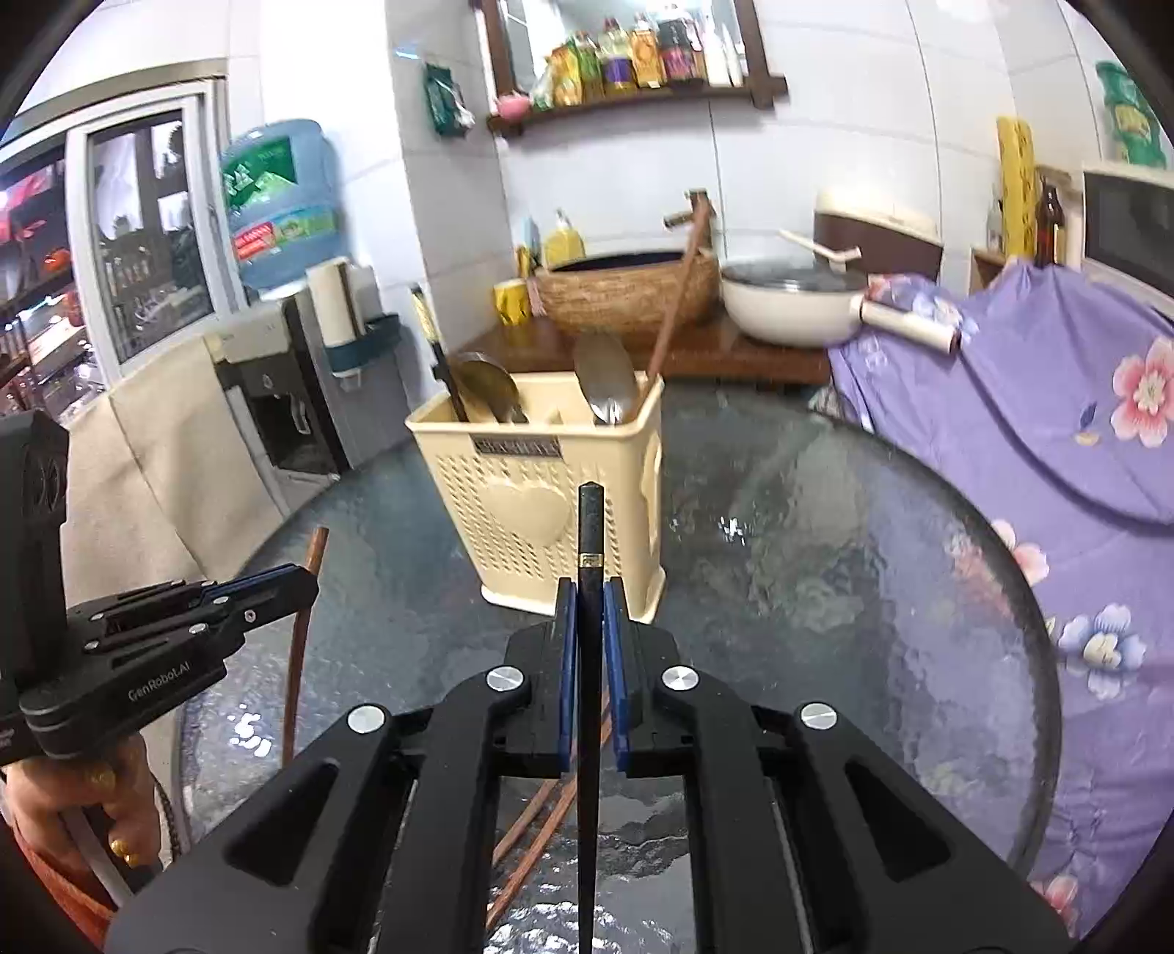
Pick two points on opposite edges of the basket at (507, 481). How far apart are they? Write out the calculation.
Real span ≈ 17.1 cm
Edges: (534, 374), (536, 612)
Span in pixels = √((536 − 534)² + (612 − 374)²) = 238 px
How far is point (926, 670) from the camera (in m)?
0.21
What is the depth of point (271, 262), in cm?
71.5
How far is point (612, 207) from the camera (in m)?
1.04
